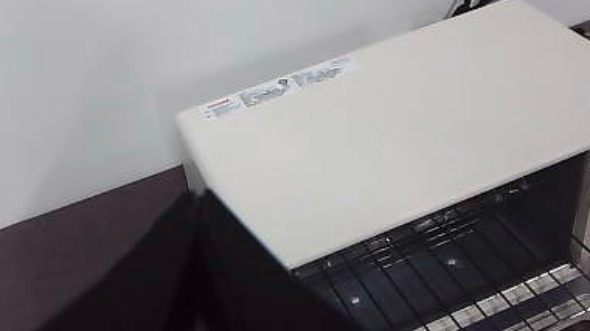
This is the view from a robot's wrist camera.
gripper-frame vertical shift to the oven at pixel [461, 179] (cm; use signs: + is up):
-17.9
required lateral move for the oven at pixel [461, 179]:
right
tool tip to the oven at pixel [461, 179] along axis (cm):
34.5
